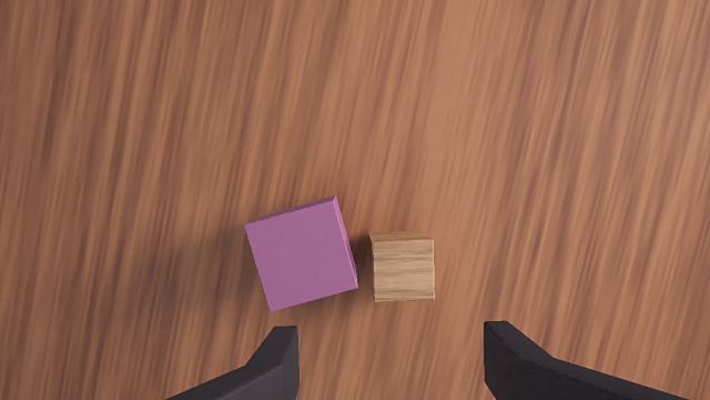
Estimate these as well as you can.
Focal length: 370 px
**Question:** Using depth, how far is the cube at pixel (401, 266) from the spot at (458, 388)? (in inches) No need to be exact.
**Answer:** about 4 in

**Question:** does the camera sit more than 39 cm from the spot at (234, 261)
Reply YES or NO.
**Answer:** NO

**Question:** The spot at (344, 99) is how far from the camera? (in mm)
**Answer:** about 203 mm

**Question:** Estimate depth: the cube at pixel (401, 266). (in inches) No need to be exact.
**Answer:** about 7 in

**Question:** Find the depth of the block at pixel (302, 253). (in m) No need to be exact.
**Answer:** about 0.17 m

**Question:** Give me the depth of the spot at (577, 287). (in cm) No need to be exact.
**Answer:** about 21 cm

